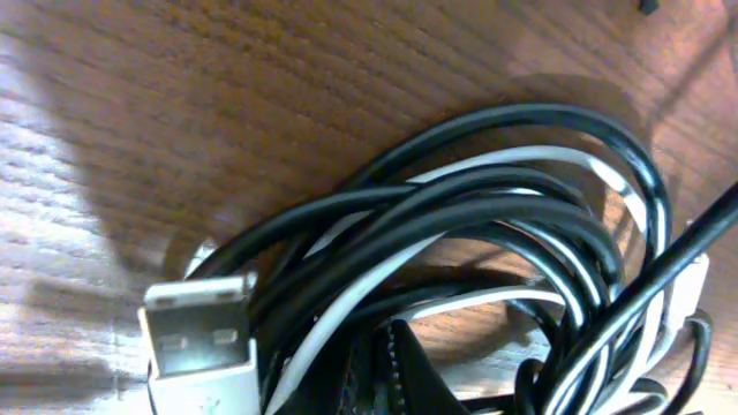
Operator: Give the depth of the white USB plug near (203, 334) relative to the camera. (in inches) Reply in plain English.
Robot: Looking through the camera, the white USB plug near (203, 334) is about 2.0in away.
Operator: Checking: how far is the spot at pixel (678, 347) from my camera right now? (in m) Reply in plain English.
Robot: The camera is separated from the spot at pixel (678, 347) by 0.153m.
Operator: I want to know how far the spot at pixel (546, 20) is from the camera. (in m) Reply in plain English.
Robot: The spot at pixel (546, 20) appears at a camera distance of 0.063m.
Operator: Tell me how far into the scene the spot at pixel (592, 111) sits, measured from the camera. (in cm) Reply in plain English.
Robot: The spot at pixel (592, 111) lies at roughly 7.4cm from the camera.
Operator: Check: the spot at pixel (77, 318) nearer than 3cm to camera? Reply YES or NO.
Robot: NO.
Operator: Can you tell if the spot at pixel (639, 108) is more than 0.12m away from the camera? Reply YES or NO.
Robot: NO.
